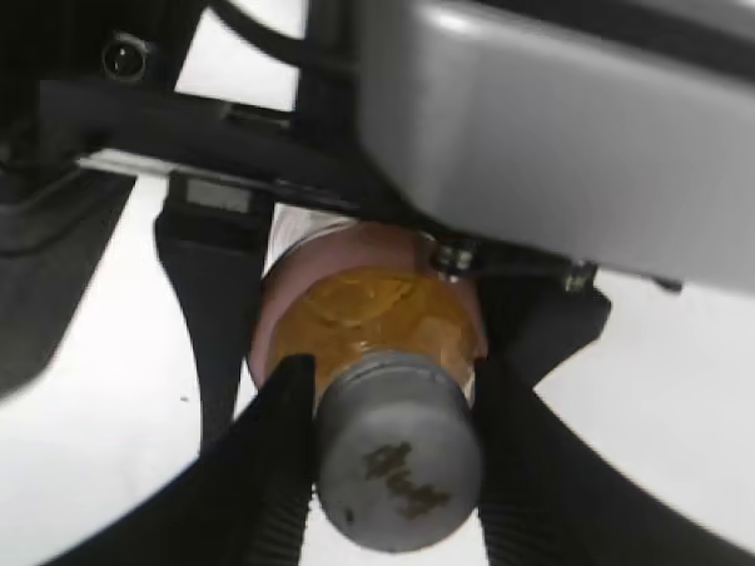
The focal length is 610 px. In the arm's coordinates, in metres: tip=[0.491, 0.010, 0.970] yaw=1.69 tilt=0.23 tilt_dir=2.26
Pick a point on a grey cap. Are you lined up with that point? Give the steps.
Grey cap: at (398, 452)
Where the gripper would land: (398, 406)
Gap right in the picture ≈ -0.005 m
Gap up in the picture ≈ 0.004 m
Picture right, in the arm's axes = (cos(yaw), sin(yaw)) = (cos(1.69), sin(1.69)) = (-0.119, 0.993)
Picture up, in the arm's axes = (-sin(yaw), cos(yaw)) = (-0.993, -0.119)
Move = gap right × picture right + gap up × picture up = -0.005 × (-0.119, 0.993) + 0.004 × (-0.993, -0.119) = (-0.003, -0.005) m
New position = tip + move = (0.491, 0.010) + (-0.003, -0.005) = (0.488, 0.005) m
Length of the move = √((-0.003)² + (-0.005)²) = 0.006 m
Lined up (within 0.02 m)? 0.006 < 0.02, so yes
